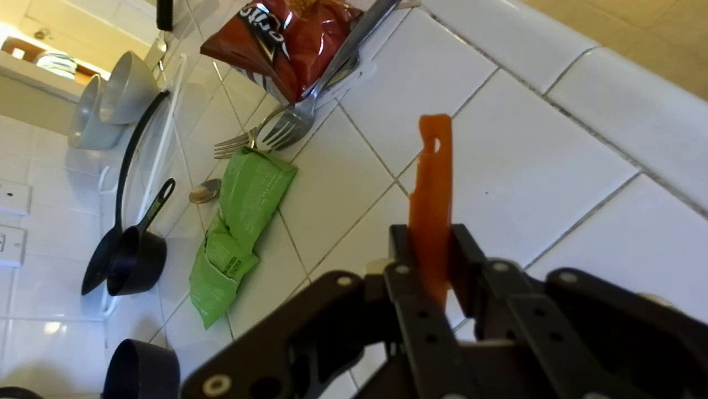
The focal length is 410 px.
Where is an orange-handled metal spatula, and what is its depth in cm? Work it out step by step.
Position in the image: (433, 183)
Opposite edges: (409, 211), (451, 212)
Apparent size = √((451 - 409)² + (212 - 211)²) = 42 px
Actual size ≈ 1.6 cm
Depth = focal length · actual size / apparent size = 410 · 1.6 / 42 = 15.6 cm
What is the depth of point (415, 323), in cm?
9.4
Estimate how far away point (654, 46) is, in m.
1.124
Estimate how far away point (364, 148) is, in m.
0.342
